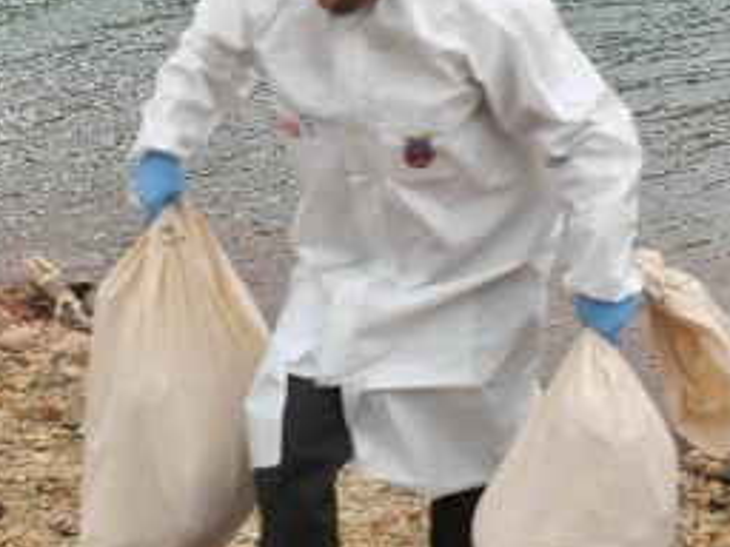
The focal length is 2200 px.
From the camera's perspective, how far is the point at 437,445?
4.58 meters

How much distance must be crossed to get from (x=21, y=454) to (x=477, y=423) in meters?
2.88

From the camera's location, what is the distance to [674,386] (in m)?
4.95

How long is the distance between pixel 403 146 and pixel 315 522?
78 cm

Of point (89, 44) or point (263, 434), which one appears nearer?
point (263, 434)

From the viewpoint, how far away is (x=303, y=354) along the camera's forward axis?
4571 mm

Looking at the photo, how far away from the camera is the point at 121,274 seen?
4774 millimetres

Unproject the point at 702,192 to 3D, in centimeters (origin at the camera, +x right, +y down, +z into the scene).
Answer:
(205, -50, 1357)

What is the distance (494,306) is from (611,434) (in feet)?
1.29

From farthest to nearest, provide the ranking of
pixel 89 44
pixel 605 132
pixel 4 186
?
pixel 89 44, pixel 4 186, pixel 605 132

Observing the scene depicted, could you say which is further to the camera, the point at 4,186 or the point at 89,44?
the point at 89,44

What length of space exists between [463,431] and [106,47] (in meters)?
14.7

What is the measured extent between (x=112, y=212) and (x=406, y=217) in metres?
9.08

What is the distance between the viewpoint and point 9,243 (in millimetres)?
12857

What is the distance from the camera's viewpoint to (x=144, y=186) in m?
4.76

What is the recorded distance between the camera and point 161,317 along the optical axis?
4725mm

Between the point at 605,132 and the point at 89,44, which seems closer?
the point at 605,132

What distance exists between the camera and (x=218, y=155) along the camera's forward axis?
578 inches

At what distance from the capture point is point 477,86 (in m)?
4.39

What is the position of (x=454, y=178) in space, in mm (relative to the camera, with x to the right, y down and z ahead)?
(181, -193, 4464)

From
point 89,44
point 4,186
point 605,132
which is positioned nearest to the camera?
point 605,132

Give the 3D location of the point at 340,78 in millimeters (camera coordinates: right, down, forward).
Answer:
(-48, -392, 4408)

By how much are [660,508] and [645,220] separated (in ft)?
28.3
